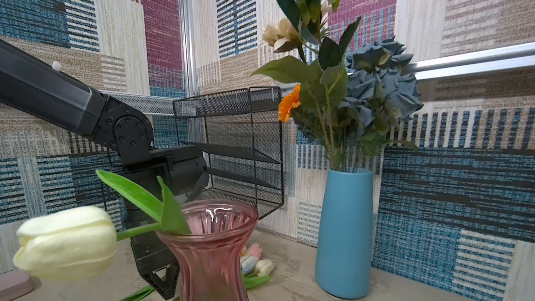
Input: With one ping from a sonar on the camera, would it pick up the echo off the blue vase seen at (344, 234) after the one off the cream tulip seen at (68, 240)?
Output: yes
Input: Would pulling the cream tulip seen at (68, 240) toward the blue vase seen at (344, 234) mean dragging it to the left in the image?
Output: no
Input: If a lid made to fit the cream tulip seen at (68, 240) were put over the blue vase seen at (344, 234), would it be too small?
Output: yes
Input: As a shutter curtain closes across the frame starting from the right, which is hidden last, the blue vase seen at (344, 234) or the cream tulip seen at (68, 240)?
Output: the cream tulip
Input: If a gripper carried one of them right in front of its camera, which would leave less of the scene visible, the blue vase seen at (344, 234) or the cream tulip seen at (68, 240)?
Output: the blue vase
